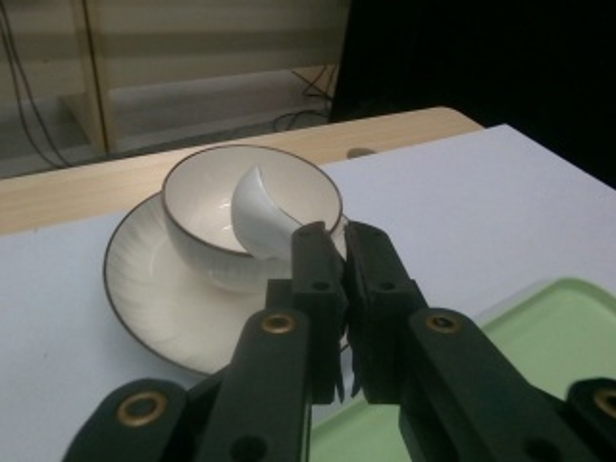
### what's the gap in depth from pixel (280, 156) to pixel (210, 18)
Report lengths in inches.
42.4 inches

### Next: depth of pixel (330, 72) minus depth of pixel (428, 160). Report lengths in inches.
61.4 inches

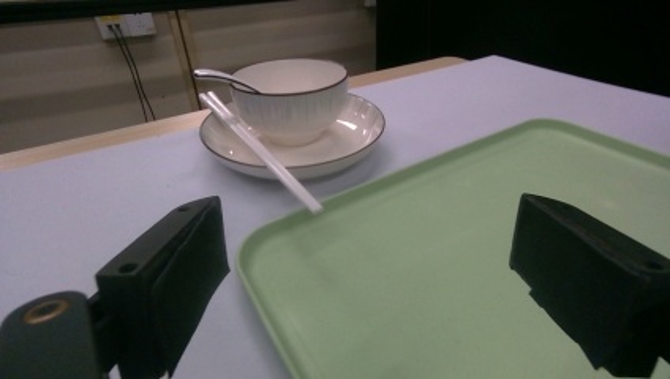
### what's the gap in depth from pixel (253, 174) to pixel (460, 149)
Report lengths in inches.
1.7 inches

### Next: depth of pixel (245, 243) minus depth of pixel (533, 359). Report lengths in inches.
2.0 inches

